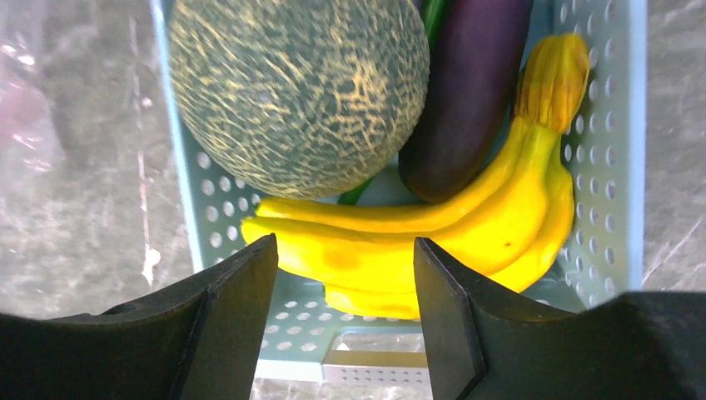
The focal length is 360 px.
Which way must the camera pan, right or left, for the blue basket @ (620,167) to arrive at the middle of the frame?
right
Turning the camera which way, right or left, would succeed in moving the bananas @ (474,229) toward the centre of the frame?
right
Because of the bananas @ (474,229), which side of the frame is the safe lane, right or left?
left
